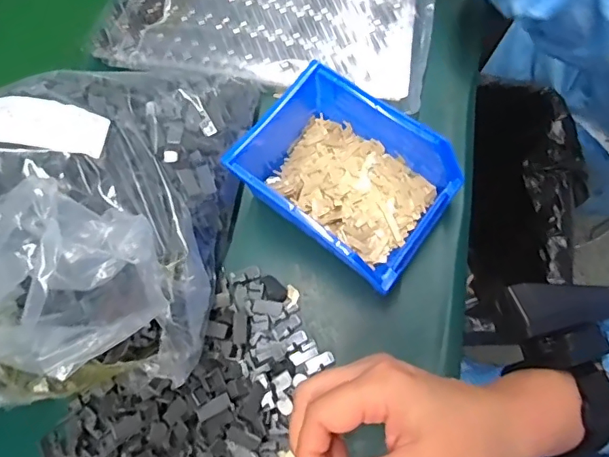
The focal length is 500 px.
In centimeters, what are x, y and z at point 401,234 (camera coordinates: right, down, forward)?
(7.3, 0.3, 37.4)

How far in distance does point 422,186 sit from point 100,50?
0.309 metres

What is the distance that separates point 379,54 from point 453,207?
0.153 meters

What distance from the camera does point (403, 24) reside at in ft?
1.423

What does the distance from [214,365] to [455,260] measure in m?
0.186

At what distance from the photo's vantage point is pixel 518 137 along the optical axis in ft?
2.003

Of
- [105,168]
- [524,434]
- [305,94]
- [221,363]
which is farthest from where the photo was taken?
[305,94]

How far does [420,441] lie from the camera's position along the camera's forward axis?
24.4 centimetres

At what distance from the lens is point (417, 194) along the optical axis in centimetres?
38.2

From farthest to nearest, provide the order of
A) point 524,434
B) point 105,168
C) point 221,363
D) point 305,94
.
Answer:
1. point 305,94
2. point 221,363
3. point 105,168
4. point 524,434

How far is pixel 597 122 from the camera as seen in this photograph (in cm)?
60.9

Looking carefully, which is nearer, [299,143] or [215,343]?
[215,343]

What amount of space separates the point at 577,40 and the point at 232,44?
0.948 feet

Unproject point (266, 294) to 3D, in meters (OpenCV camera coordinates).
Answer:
(-0.027, 0.045, 0.377)

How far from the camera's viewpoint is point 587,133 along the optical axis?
610 mm

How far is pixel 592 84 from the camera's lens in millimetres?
565

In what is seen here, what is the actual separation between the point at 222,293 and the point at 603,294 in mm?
249

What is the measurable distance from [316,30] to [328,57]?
31 millimetres

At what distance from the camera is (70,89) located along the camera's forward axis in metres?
0.381

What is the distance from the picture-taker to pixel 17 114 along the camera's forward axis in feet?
1.077

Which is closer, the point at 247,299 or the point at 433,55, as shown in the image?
the point at 247,299

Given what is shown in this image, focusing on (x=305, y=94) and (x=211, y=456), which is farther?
(x=305, y=94)

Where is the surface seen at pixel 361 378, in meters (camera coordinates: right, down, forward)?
(0.029, 0.072, 0.258)
